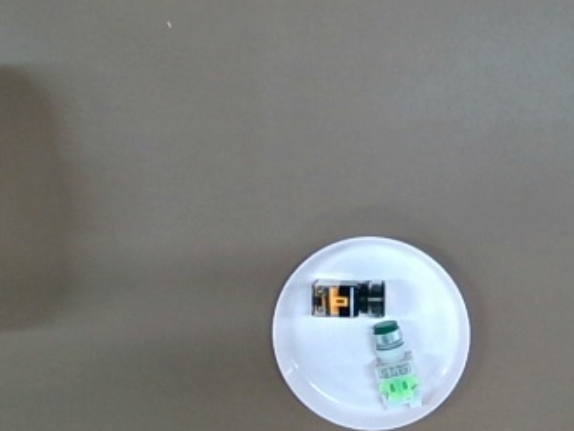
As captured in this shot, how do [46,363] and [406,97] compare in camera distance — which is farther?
[46,363]

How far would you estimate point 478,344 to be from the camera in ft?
2.048

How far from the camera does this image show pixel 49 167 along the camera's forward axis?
689 millimetres

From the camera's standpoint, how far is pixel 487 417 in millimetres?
629

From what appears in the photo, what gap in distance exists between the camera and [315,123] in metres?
0.636

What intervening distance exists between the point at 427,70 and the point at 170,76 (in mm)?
242

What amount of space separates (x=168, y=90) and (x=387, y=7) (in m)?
0.219

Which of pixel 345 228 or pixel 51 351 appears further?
pixel 51 351

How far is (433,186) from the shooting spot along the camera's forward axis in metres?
0.620

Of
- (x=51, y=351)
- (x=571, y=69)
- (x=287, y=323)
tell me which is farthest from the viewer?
(x=51, y=351)

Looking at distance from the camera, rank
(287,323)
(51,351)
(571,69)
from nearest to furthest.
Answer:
(571,69) → (287,323) → (51,351)

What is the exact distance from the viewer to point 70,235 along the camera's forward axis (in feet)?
2.269

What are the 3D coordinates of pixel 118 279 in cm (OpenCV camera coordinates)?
(-16.2, 6.2, 68.7)

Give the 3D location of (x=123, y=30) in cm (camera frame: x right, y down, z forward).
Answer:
(-15.2, -17.4, 66.4)

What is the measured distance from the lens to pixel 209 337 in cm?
67.5

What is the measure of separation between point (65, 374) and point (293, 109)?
348 mm

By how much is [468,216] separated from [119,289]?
1.130 feet

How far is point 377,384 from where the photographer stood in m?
0.643

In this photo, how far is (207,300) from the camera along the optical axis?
67.2 cm

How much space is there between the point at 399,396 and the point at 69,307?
33.5 centimetres

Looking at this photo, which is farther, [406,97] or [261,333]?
[261,333]

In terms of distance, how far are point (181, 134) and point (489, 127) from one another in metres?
0.290

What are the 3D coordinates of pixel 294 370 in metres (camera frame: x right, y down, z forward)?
(0.009, 0.148, 0.650)
